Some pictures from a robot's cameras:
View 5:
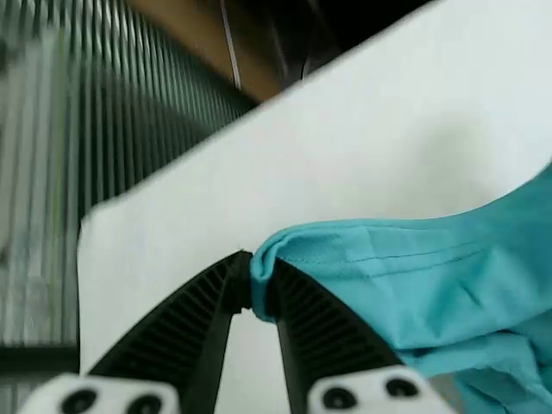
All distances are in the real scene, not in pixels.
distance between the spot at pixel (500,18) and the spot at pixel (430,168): 5 inches
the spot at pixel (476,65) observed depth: 13 inches
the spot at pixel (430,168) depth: 13 inches
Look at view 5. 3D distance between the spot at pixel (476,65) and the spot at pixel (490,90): 1 inch
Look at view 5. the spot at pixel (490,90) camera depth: 12 inches
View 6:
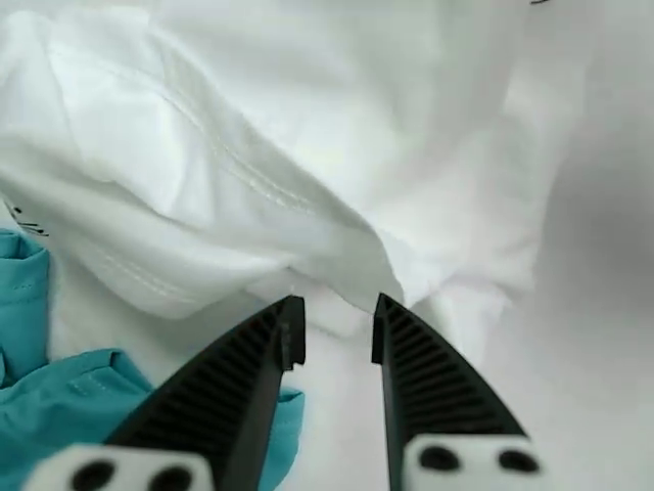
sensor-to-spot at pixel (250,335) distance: 5 inches
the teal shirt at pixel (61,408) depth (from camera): 7 inches
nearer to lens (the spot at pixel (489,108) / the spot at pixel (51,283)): the spot at pixel (489,108)
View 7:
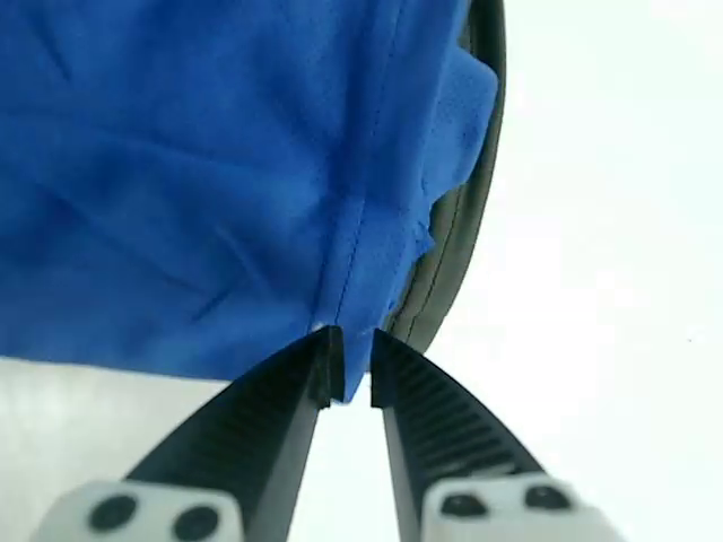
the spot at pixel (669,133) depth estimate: 9 inches
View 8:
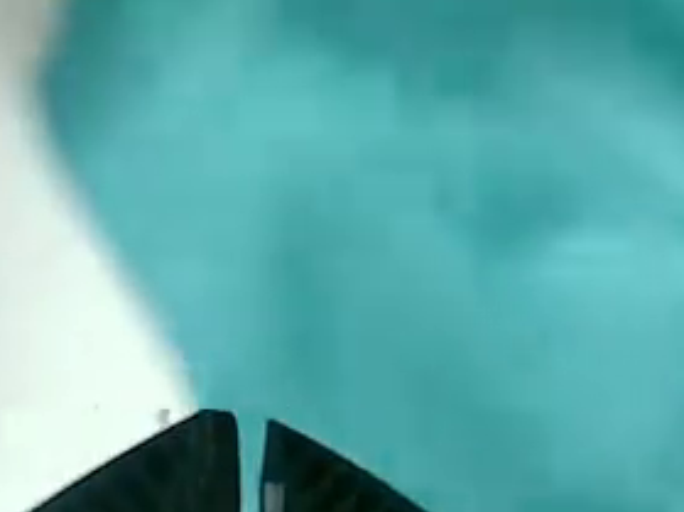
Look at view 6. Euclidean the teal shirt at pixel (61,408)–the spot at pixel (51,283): 2 inches
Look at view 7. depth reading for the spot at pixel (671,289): 9 inches
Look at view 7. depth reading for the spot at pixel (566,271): 9 inches
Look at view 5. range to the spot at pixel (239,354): 15 inches
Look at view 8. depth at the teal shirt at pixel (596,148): 6 inches
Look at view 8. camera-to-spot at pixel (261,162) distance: 7 inches
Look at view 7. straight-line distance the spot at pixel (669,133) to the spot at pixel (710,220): 2 inches
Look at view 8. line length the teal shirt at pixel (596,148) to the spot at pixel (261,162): 2 inches
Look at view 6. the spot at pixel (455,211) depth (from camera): 7 inches
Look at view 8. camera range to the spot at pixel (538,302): 7 inches
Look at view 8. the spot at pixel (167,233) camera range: 7 inches
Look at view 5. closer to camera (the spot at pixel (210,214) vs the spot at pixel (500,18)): the spot at pixel (500,18)
